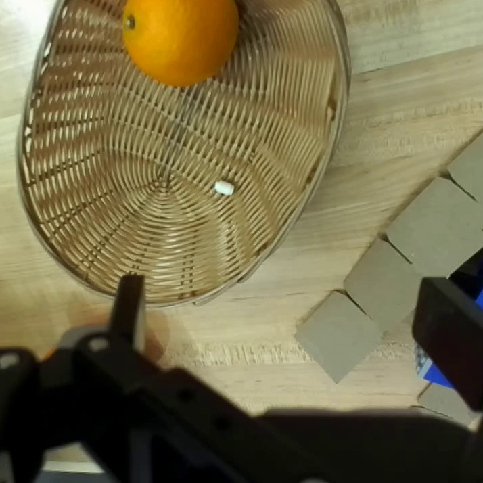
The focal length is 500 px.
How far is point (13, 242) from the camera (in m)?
0.403
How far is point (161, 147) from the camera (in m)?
0.318
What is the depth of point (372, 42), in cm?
26.4
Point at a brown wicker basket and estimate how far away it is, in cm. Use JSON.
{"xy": [130, 142], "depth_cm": 32.2}
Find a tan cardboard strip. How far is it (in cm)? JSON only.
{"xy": [338, 335], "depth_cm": 34.5}
